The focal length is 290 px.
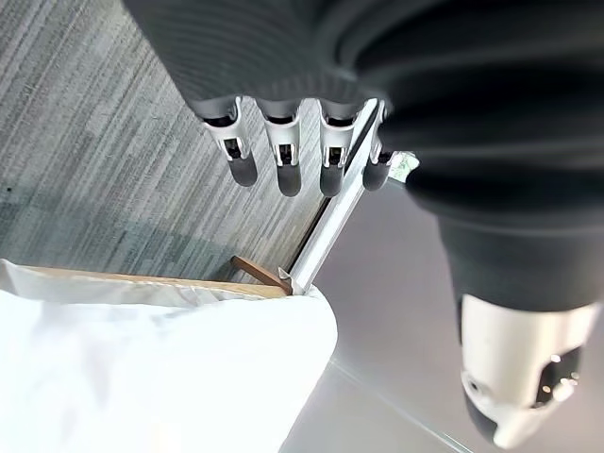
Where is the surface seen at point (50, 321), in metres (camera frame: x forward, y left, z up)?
(0.255, 0.224, -0.069)

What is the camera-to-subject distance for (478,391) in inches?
3.24

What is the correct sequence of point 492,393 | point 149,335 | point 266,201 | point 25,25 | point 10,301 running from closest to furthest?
point 492,393 → point 10,301 → point 149,335 → point 25,25 → point 266,201

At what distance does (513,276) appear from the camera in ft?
0.204

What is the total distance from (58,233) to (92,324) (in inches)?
21.35

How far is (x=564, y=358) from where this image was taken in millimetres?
68

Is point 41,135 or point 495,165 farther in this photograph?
point 41,135

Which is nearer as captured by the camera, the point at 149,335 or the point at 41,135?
the point at 149,335

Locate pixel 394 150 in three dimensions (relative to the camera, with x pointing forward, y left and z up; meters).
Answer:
(0.071, -0.021, 0.022)

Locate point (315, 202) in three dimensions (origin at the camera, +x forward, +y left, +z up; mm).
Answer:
(1608, -41, 218)

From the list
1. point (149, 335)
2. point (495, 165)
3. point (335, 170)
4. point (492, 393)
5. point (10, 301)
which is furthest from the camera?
point (149, 335)

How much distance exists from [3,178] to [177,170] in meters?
0.363

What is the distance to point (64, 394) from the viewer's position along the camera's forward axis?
0.228 m

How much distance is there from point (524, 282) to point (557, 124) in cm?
3.2

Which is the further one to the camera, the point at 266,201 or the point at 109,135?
the point at 266,201

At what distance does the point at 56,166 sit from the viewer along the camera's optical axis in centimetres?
60.8

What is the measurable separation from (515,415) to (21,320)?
32.9 centimetres

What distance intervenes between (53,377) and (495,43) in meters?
0.322

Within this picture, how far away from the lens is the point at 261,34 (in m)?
0.061

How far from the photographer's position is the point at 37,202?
61.2 centimetres

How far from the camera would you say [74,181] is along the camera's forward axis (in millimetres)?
648

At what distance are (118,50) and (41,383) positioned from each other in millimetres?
655

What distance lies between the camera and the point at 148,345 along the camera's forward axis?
1.007 ft
